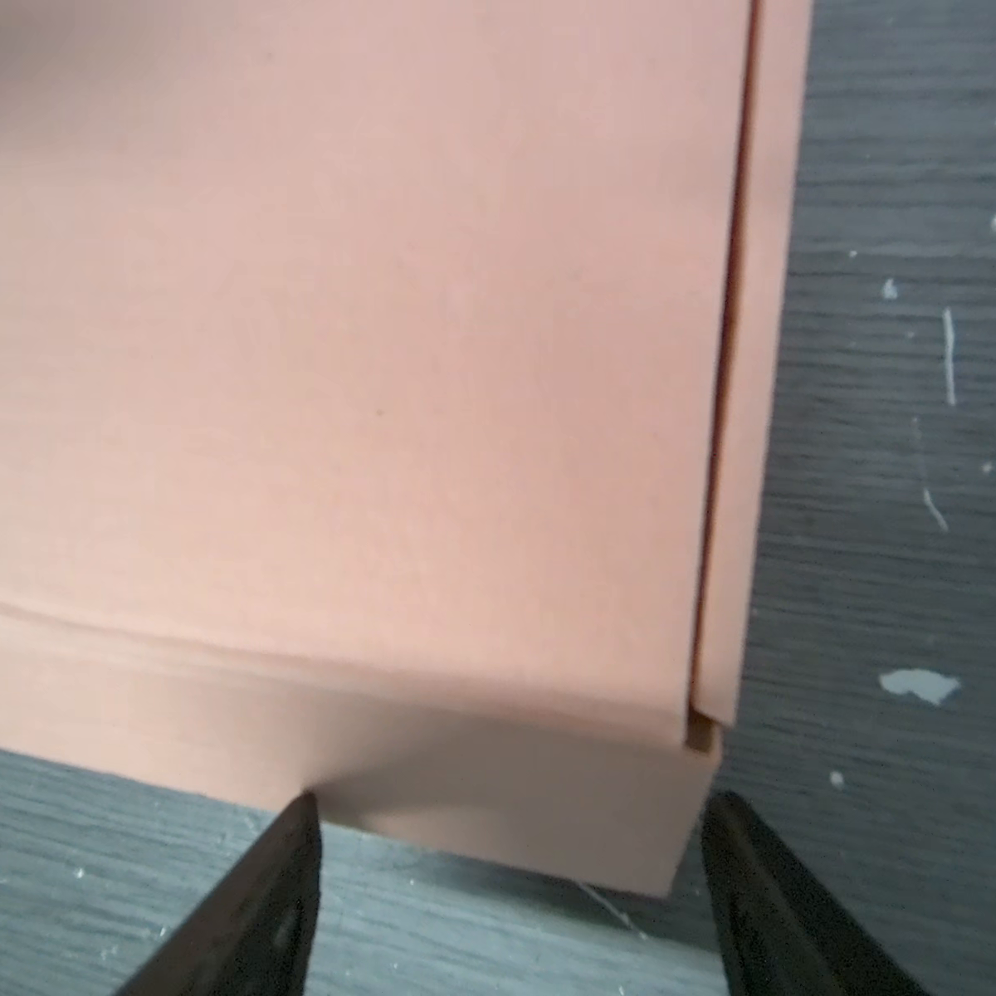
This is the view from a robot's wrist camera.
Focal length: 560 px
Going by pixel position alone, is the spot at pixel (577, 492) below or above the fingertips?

above

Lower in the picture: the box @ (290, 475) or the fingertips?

the fingertips

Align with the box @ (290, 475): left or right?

left

